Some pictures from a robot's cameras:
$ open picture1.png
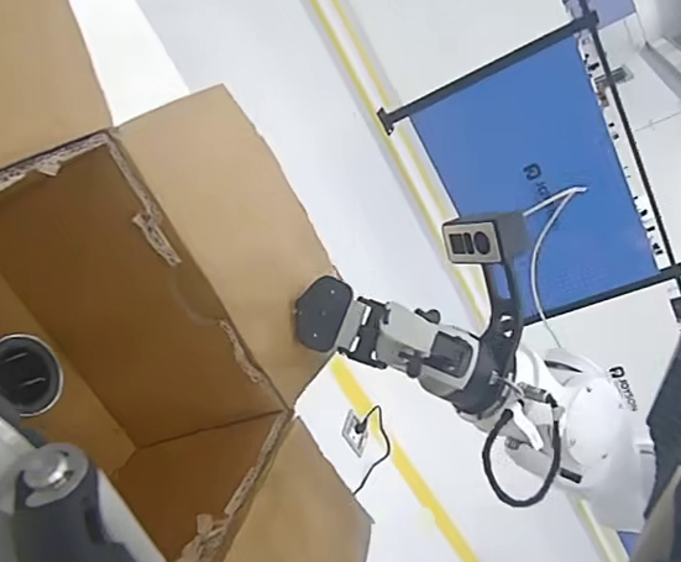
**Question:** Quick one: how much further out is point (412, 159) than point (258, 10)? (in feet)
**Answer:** 2.9 ft

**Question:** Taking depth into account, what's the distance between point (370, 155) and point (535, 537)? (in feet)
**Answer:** 7.2 ft

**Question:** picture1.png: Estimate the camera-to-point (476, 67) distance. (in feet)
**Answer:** 9.5 ft

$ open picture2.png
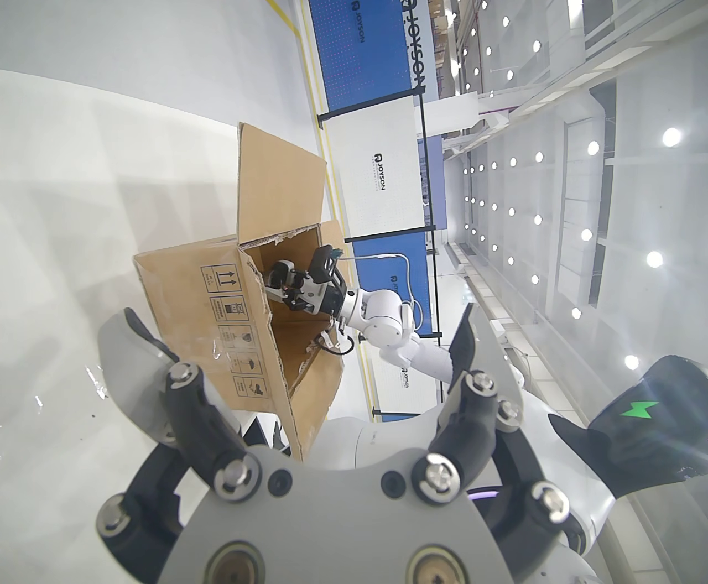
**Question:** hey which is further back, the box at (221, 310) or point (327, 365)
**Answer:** point (327, 365)

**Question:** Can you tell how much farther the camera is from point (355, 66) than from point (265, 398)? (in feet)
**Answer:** 7.4 ft

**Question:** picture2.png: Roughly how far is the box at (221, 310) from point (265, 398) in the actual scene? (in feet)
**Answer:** 0.4 ft

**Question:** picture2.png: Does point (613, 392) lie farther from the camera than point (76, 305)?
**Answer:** yes

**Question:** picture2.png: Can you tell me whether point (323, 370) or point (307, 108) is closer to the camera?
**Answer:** point (323, 370)

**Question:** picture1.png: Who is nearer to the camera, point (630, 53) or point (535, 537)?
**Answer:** point (535, 537)

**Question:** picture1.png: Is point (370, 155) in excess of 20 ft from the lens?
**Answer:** no

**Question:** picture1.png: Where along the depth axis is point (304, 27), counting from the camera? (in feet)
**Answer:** 8.9 ft

